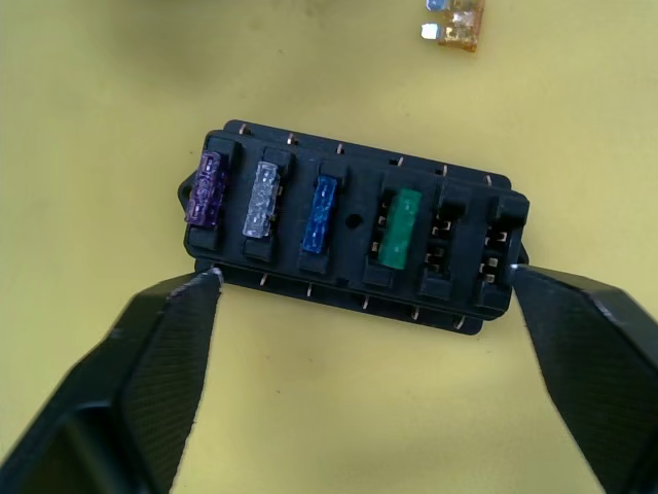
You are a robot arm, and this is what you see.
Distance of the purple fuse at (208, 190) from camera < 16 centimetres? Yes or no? Yes
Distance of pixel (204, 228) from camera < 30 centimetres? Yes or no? Yes
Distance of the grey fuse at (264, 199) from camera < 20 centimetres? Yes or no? Yes
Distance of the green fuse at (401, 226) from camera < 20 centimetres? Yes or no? Yes
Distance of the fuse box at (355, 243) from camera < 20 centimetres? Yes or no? Yes
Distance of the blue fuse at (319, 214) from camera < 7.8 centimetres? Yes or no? No
